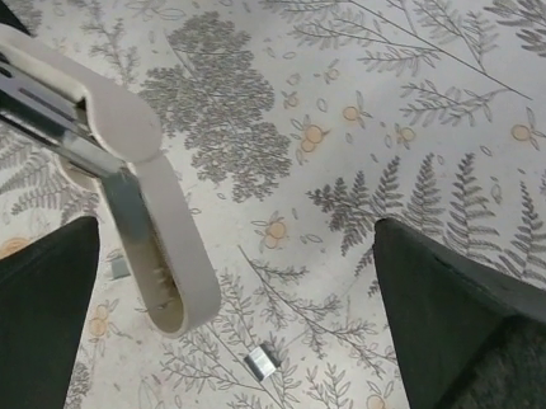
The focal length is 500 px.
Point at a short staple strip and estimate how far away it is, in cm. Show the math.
Position in the image: (260, 363)
Opposite edges: (253, 349), (271, 373)
Size in pixels = √((271 − 253)² + (373 − 349)²) = 30 px
Actual size ≈ 1.6 cm
Depth = focal length × actual size / size in pixels = 500 × 1.6 / 30 = 26.7 cm
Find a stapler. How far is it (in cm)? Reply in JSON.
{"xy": [160, 226], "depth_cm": 15.1}
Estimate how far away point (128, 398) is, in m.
0.306
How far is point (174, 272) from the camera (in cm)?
14.9
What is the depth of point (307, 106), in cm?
29.7
